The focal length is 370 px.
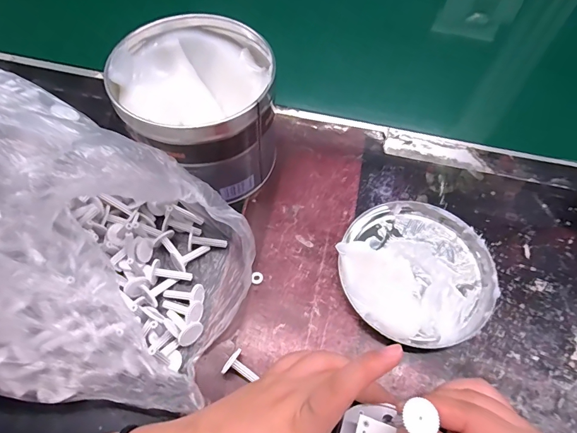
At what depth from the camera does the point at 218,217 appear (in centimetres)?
28.1

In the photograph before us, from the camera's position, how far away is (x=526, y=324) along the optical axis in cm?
29.9

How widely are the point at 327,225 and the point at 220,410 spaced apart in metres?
0.182

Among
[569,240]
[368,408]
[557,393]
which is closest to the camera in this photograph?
[368,408]

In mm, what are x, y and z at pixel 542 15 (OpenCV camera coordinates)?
(464, -365, 703)

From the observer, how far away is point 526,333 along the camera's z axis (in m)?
0.295

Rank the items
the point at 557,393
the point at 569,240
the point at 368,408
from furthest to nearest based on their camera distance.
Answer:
the point at 569,240 → the point at 557,393 → the point at 368,408

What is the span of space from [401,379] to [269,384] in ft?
0.356

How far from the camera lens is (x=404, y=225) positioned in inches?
13.46

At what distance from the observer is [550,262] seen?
1.078 ft

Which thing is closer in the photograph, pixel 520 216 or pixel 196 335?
pixel 196 335

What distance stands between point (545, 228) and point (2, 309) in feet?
1.461

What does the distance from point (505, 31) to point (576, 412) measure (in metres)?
0.805

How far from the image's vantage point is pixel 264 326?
29.2cm

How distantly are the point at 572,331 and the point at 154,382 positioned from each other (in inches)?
12.91

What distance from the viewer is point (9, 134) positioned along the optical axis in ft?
0.776

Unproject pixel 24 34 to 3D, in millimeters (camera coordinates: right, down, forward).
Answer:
(-748, -513, 1091)

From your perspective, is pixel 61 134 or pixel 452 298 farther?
pixel 452 298

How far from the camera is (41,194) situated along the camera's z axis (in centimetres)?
22.8

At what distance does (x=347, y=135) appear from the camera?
1.304 feet

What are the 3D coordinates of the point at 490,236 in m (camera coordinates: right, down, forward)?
(0.184, 0.019, 0.338)

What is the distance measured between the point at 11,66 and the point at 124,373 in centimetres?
38.3
